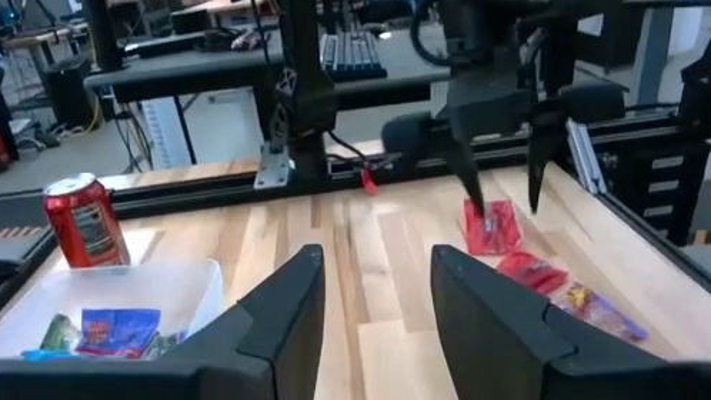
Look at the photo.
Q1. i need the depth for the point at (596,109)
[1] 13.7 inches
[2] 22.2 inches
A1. 1

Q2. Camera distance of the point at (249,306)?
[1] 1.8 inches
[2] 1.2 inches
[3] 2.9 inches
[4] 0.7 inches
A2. 3

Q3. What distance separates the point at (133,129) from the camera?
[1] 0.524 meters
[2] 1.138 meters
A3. 2

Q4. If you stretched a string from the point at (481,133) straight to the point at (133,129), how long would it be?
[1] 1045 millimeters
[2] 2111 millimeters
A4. 1

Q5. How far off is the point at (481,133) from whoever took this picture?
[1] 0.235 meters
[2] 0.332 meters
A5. 2

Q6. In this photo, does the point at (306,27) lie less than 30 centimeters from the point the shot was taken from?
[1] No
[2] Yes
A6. 1

